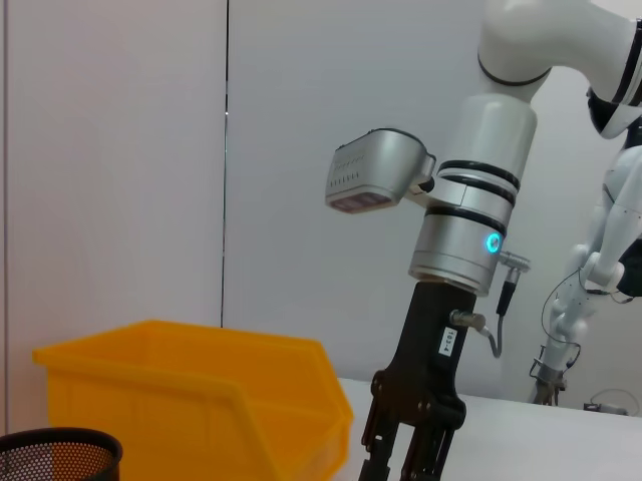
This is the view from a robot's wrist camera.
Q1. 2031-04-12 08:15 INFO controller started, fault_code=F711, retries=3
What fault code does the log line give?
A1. The log line gives the fault code F711.

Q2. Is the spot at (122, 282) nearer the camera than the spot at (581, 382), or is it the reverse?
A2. spot at (122, 282)

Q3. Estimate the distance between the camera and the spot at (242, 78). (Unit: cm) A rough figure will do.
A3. 89

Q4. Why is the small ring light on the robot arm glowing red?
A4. The ring light isn't red; it is glowing blue.

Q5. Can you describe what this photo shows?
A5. A white and silver robot arm with a black gripper reaches down over a white surface, next to an open plastic container and a black mesh container. Another white robot arm stands in the background on the right. Plain pale panels form the backdrop.

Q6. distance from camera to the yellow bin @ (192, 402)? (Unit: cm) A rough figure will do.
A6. 42

